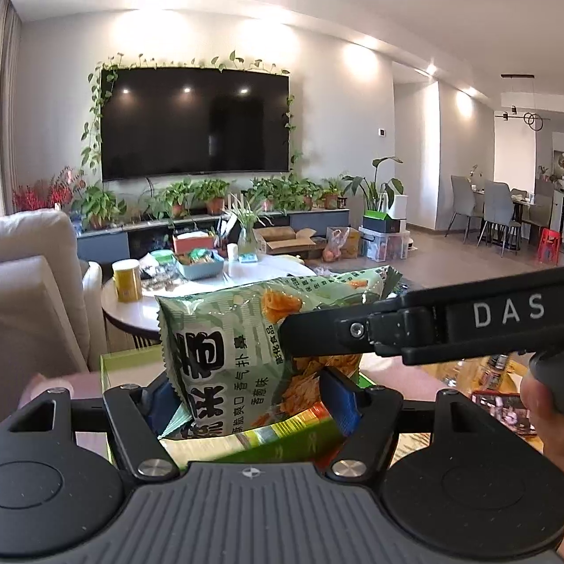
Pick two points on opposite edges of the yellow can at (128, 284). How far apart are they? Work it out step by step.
Physical size ≈ 13.2 cm
Edges: (125, 259), (130, 301)
Size in the image = √((130 - 125)² + (301 - 259)²) = 42 px
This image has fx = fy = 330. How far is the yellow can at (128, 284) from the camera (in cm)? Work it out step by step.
Depth = focal length · physical size / size in the image = 330 · 13.2 / 42 = 103.7 cm
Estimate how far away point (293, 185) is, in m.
2.738
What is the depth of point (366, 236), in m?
2.808
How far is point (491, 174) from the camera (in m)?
4.069
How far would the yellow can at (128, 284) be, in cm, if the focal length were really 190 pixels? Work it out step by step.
Depth = focal length · physical size / size in the image = 190 · 13.2 / 42 = 59.7 cm
